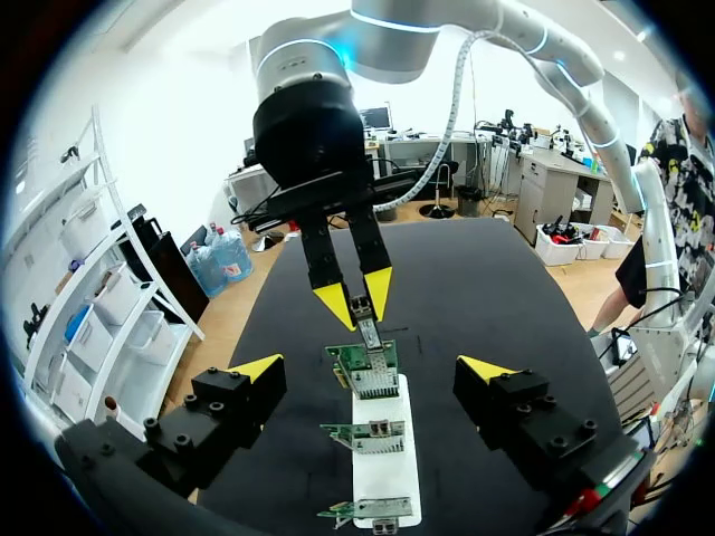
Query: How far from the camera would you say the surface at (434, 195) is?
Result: Measured from the camera, the surface at (434, 195) is 248.4 cm away.
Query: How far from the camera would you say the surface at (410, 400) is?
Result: Measured from the camera, the surface at (410, 400) is 29.5 cm away.
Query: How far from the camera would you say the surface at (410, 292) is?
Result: Measured from the camera, the surface at (410, 292) is 46.1 cm away.
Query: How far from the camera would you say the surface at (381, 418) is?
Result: Measured from the camera, the surface at (381, 418) is 27.5 cm away.
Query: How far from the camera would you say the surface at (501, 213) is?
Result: Measured from the camera, the surface at (501, 213) is 219.1 cm away.
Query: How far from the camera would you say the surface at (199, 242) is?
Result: Measured from the camera, the surface at (199, 242) is 183.7 cm away.
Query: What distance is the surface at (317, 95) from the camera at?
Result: The estimated depth of the surface at (317, 95) from the camera is 10.8 cm.
